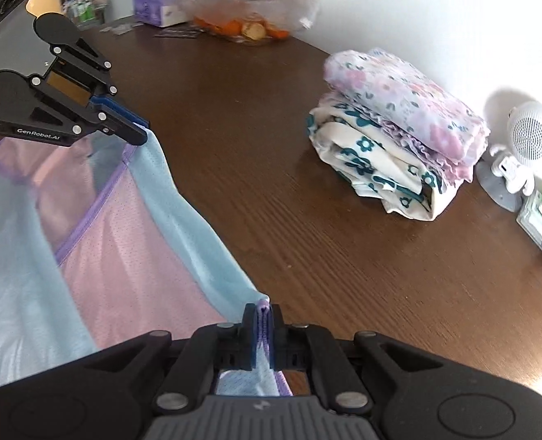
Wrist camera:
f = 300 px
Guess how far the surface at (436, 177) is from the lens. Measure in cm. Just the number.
21.8

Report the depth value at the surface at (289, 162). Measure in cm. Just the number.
28.6

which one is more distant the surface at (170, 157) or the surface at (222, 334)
surface at (170, 157)

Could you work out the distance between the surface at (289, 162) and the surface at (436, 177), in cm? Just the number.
13.5

